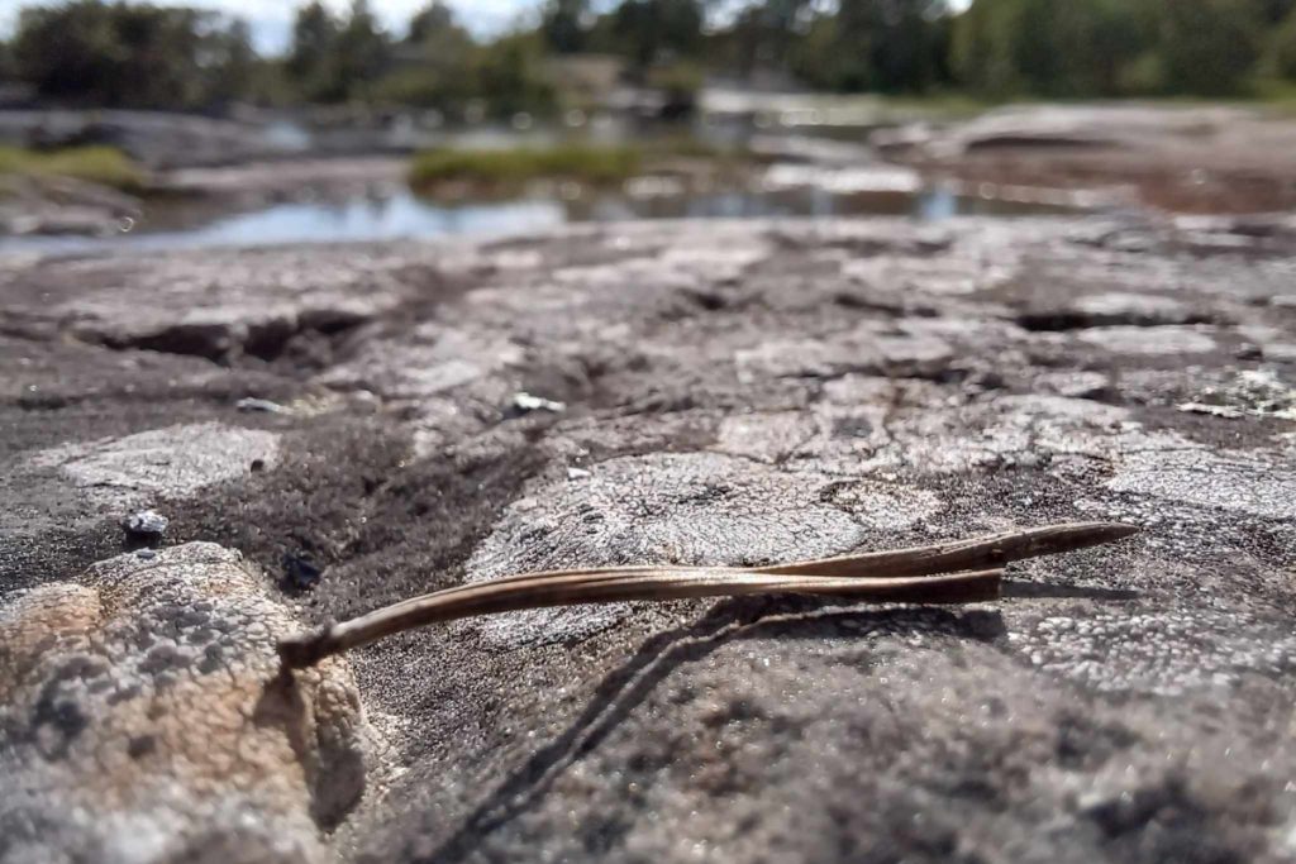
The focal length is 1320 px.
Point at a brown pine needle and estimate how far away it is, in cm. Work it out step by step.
Pixel: (667, 581)
Endpoints: (279, 645), (1134, 529)
Apparent size = √((1134 − 279)² + (645 − 529)²) = 863 px
Physical size ≈ 4.3 cm
Distance = focal length × physical size ÷ apparent size = 1320 × 4.3 ÷ 863 = 6.6 cm
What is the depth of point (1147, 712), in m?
0.058
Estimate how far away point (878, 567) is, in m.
0.068
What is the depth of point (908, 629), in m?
0.064
